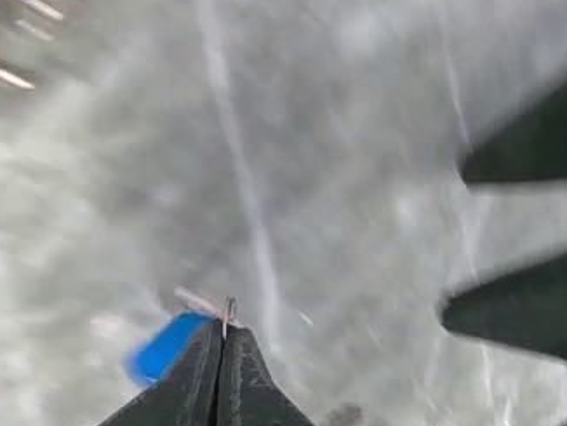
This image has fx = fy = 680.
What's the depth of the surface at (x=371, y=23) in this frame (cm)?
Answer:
21.4
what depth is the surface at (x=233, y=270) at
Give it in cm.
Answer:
21.5
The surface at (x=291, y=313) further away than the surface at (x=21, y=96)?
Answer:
yes
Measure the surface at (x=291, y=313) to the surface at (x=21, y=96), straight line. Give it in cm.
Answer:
10.6
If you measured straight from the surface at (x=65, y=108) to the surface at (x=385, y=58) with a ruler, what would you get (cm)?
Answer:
9.9
